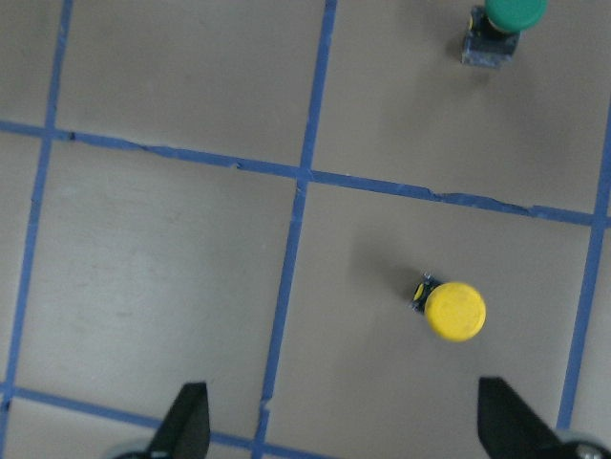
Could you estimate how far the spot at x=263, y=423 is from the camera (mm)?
~378 mm
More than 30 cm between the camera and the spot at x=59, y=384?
yes
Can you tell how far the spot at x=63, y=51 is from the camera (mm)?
~401 mm
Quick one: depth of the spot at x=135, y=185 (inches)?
~15.4 in
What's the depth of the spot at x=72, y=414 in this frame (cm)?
~39.9 cm
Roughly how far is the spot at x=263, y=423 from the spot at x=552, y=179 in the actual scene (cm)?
~31.0 cm
